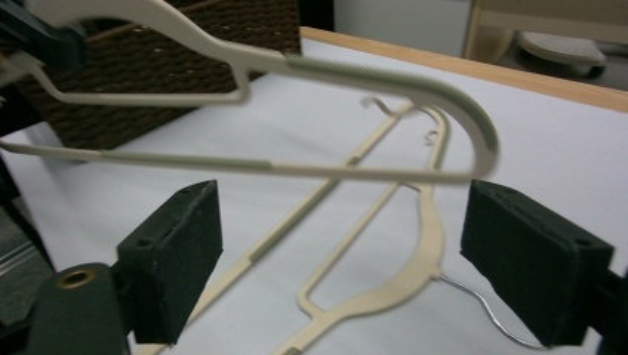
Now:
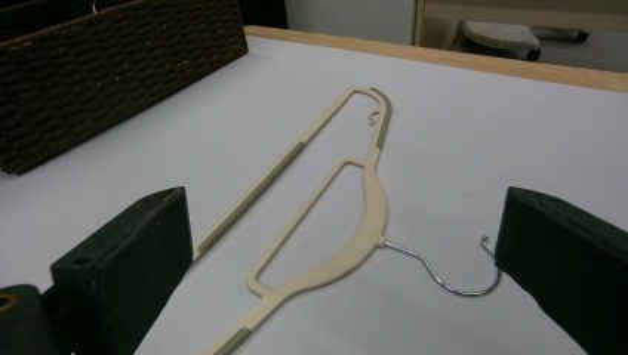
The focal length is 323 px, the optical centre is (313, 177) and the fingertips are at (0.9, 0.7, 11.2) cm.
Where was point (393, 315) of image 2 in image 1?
out of view
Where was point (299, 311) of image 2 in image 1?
[350, 337]
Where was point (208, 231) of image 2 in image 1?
[259, 241]
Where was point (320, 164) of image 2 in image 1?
[374, 183]
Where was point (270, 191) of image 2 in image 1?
[321, 206]
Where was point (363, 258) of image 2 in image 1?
[417, 289]
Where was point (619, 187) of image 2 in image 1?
out of view
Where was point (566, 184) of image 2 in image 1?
out of view
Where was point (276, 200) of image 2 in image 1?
[327, 216]
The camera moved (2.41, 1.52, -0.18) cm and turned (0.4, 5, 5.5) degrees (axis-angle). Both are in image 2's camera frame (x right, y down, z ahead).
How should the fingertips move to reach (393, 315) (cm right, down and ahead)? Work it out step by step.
In image 1: out of view, so can't triangulate
Depth: about 19.8 cm
Right of the camera = (x - centre x) * depth / focal length = (393 - 313) * 19.8 / 323 = 4.9 cm
Down from the camera = (y - centre y) * depth / focal length = (315 - 177) * 19.8 / 323 = 8.5 cm
Offset = (right, down, depth) - fingertips = (4.9, 8.5, 19.8) - (0.9, 0.7, 11.2) = (4.0, 7.8, 8.6) cm
Would the fingertips close on that exact spot? no
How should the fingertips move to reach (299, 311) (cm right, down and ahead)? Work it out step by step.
In image 1: (350, 337)
Lens distortion: small
Corrected for the turn = (350, 337) rotated by (-0.4, -5, -5.5) degrees = (337, 336)
Parallax in x = 337 - 299 = 38 px
Pixels from centre = 337 - 313 = 24 px
Depth = (focal length * move right - pixels from centre * move ahead) / parallax = (323 * 2.41 - 24 * (-0.18)) / 38 = (778.43 - (-4.32)) / 38 = 782.75 / 38 = 20.6 cm
Right of the camera = (x - centre x) * depth / focal length = (299 - 313) * 20.6 / 323 = -0.9 cm
Down from the camera = (y - centre y) * depth / focal length = (311 - 177) * 20.6 / 323 = 8.5 cm
Offset = (right, down, depth) - fingertips = (-0.9, 8.5, 20.6) - (0.9, 0.7, 11.2) = (-1.8, 7.8, 9.4) cm
Would the fingertips close on that exact spot? no
